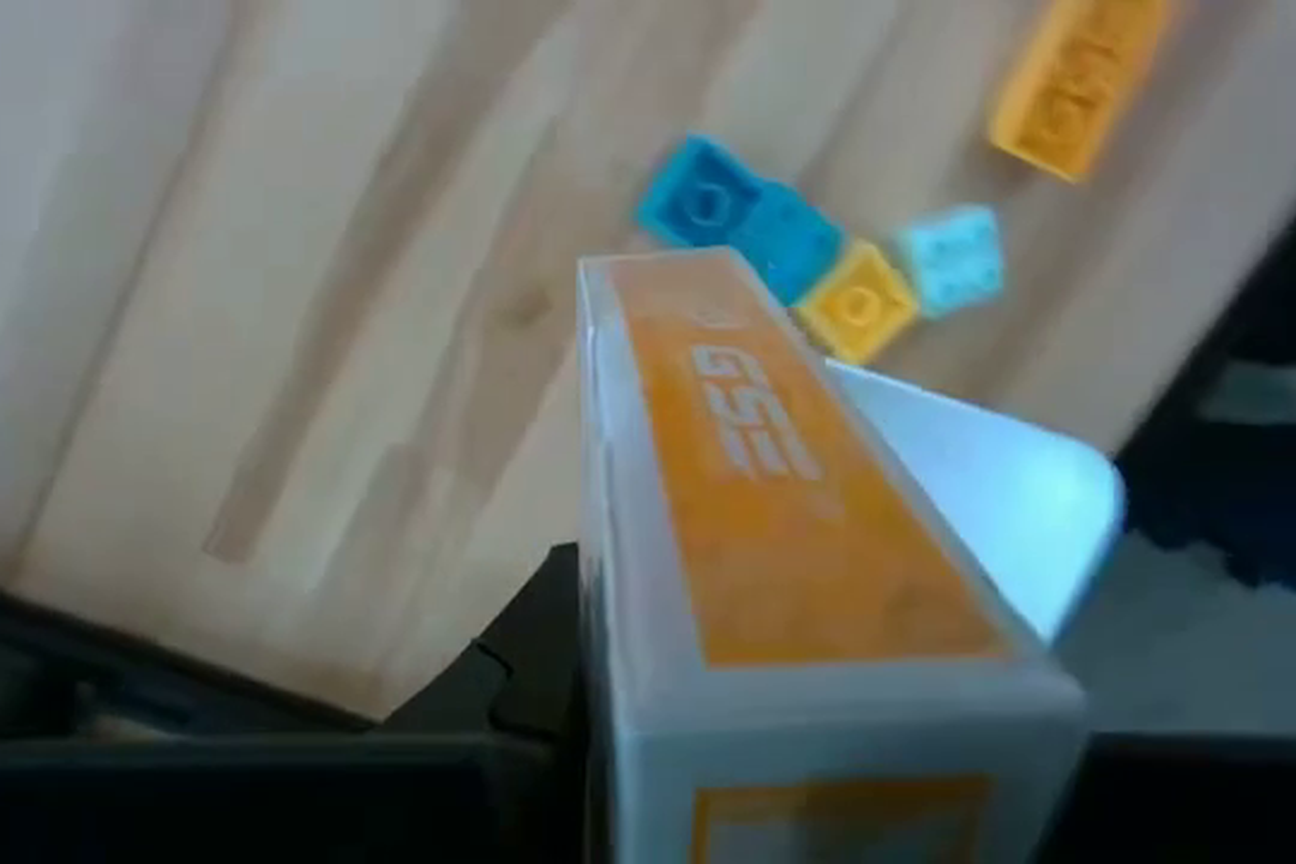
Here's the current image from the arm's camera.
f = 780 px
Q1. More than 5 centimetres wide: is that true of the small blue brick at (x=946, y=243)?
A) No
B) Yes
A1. A) No

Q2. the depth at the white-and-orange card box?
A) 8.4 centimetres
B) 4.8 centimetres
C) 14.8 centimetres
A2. B) 4.8 centimetres

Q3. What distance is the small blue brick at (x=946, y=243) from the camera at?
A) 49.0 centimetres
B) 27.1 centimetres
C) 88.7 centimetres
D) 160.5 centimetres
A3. B) 27.1 centimetres

